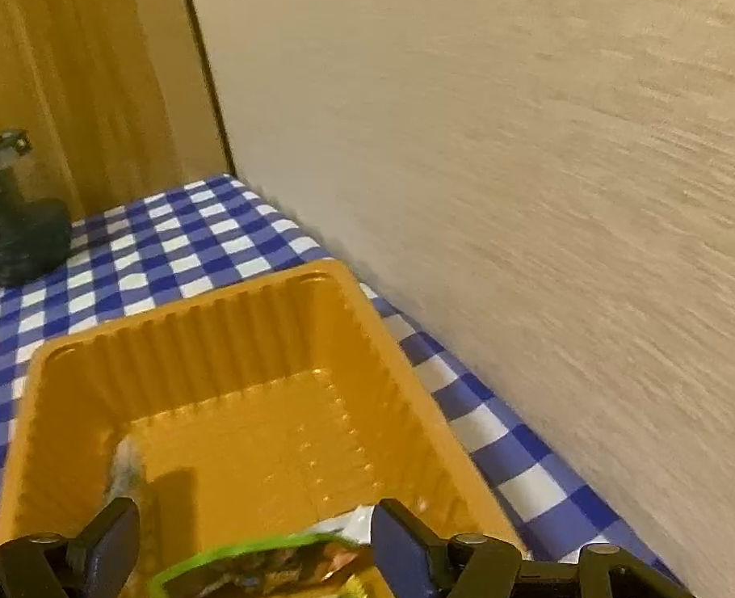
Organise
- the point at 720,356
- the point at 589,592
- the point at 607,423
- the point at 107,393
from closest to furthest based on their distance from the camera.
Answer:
1. the point at 589,592
2. the point at 720,356
3. the point at 607,423
4. the point at 107,393

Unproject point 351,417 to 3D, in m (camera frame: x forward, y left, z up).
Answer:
(0.352, 0.009, -0.069)

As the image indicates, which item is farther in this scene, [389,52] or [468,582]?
[389,52]

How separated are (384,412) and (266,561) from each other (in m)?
0.096

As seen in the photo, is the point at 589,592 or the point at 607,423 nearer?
the point at 589,592

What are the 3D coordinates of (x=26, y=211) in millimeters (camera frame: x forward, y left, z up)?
(561, 353, 101)

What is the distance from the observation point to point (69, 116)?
65.1cm

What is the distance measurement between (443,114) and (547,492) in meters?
0.203

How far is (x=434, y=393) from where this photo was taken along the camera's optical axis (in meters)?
0.370

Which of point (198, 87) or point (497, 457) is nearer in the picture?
point (497, 457)

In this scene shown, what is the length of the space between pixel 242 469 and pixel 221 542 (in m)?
0.052

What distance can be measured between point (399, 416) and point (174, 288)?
1.052 ft

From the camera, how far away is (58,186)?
2.220ft

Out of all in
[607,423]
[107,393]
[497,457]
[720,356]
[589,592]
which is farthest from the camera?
[107,393]

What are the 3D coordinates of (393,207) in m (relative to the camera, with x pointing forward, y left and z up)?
(0.410, -0.019, 0.062)

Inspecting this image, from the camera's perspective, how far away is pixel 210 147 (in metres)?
0.760

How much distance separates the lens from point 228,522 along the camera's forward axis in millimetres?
300

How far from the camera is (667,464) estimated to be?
9.29 inches

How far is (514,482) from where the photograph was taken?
30.4 cm

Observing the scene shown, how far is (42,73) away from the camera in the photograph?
0.612 m

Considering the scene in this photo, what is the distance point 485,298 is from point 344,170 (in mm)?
177

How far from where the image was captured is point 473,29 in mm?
262

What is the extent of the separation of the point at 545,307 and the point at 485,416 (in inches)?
3.41
